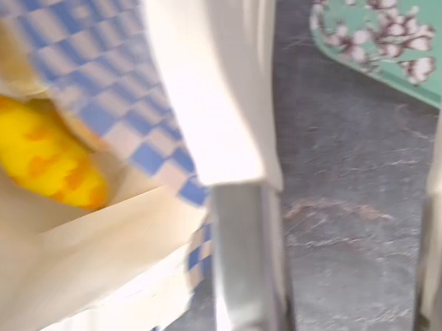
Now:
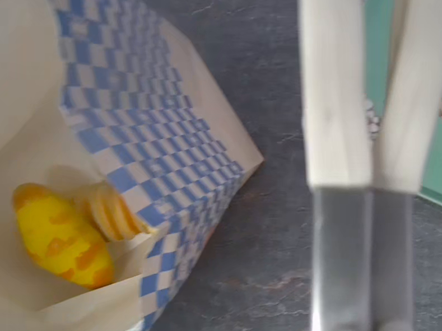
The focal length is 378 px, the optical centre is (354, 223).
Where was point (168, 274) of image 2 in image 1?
moved
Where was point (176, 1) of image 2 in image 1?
out of view
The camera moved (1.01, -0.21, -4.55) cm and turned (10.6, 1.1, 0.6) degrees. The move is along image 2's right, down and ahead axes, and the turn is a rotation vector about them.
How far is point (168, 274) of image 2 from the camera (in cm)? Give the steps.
In image 1: it moved, so can't triangulate
Depth: about 22.9 cm
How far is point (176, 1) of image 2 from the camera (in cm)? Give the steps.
In image 1: out of view, so can't triangulate
Depth: about 59.3 cm
